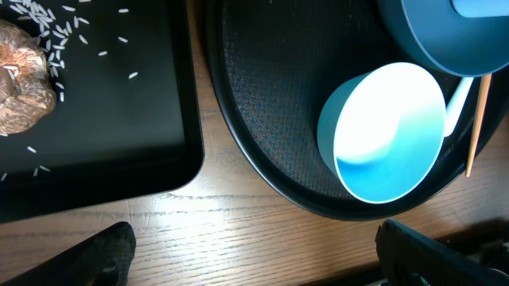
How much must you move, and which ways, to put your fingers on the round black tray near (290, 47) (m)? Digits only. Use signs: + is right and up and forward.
0.029, 0.049, 0.161
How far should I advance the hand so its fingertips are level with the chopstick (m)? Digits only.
0.203
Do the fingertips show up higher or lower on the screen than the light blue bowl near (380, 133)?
lower
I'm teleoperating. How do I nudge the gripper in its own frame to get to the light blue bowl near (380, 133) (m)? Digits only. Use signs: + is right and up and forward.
0.126, -0.034, 0.168
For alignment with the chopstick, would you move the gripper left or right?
right
